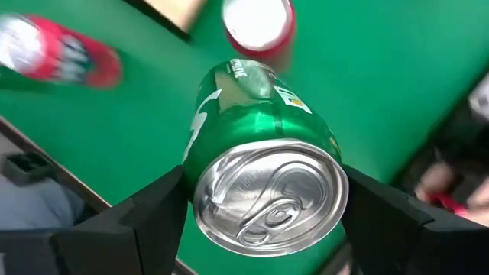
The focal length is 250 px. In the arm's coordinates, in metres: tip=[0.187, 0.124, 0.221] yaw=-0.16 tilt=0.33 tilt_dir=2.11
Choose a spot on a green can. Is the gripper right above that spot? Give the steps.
Green can: at (260, 130)
Where the gripper would land: (266, 179)
Offset right in the image ≈ 0.000 m
Offset up in the image ≈ 0.023 m
Image right, in the arm's axes = (cos(yaw), sin(yaw)) = (cos(-0.16), sin(-0.16)) = (0.987, -0.159)
Image up, in the arm's axes = (-sin(yaw), cos(yaw)) = (0.159, 0.987)
Move = offset right × image right + offset up × image up = 0.000 × (0.987, -0.159) + 0.023 × (0.159, 0.987) = (0.004, 0.023) m
New position = tip + move = (0.187, 0.124) + (0.004, 0.023) = (0.191, 0.147) m
Distance to move = √(0.004² + 0.023²) = 0.023 m
Lined up (within 0.02 m)? 0.023 ≥ 0.02, so no
